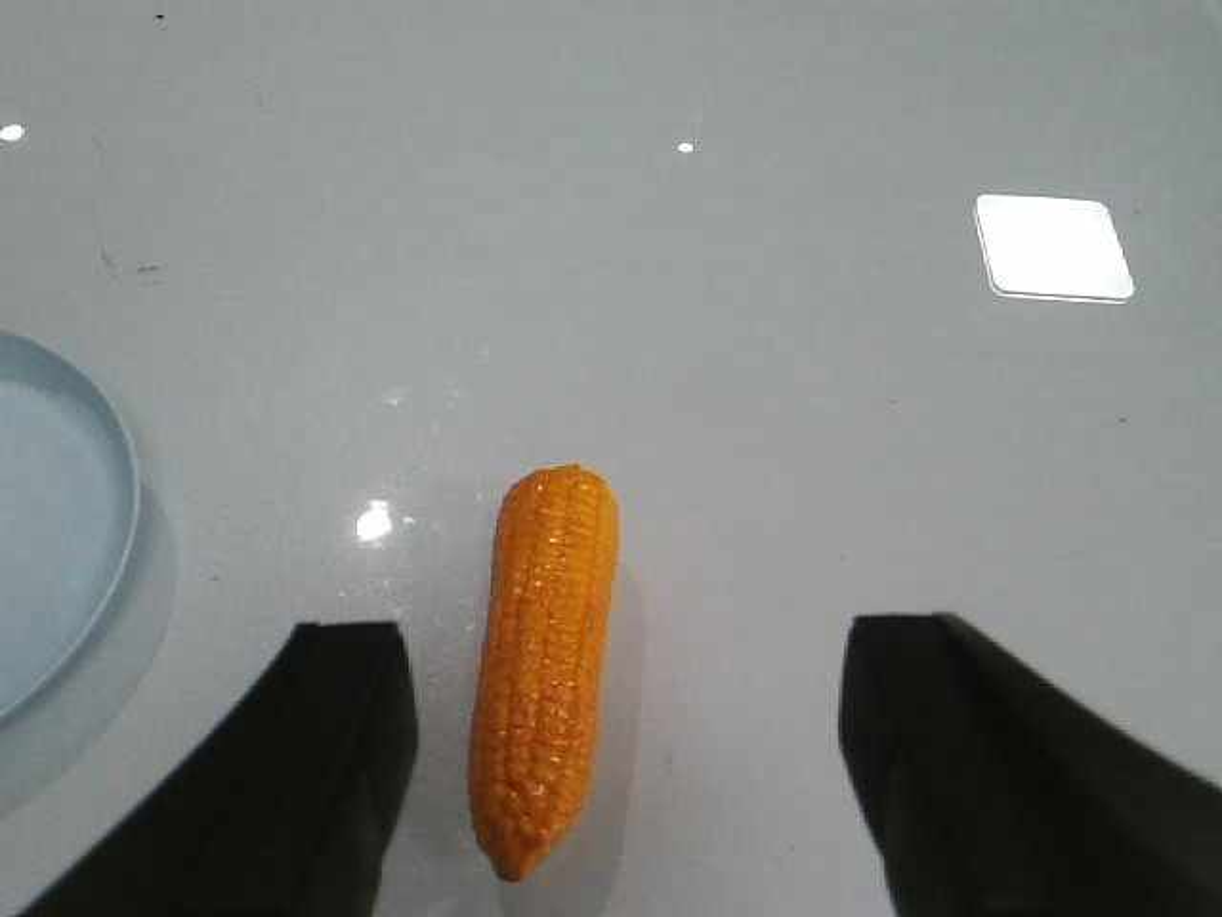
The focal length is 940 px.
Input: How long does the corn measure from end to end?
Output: approximately 13.3 centimetres
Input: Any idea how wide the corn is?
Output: approximately 3.8 centimetres
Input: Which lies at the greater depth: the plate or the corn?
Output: the plate
